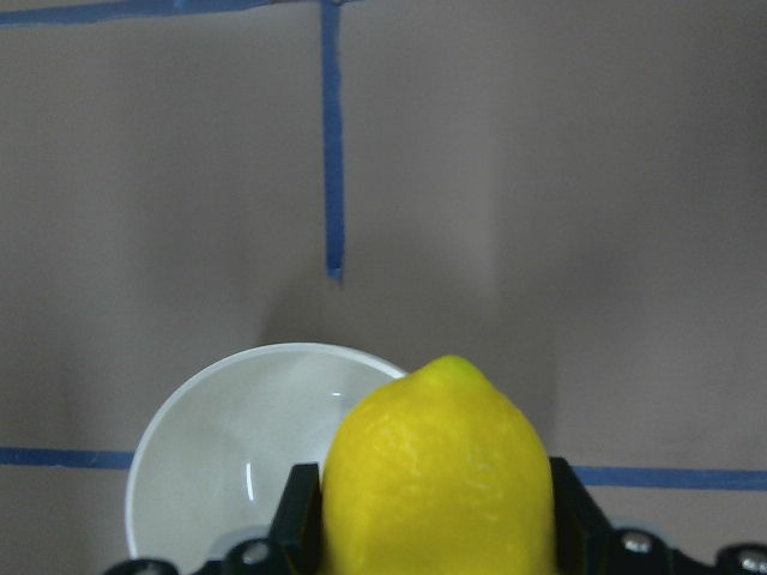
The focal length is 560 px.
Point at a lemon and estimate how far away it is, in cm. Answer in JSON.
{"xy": [438, 488], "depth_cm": 12.6}
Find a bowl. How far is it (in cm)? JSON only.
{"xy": [261, 412], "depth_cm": 28.1}
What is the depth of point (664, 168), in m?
0.259
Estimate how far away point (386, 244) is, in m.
0.278
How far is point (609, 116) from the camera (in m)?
0.260
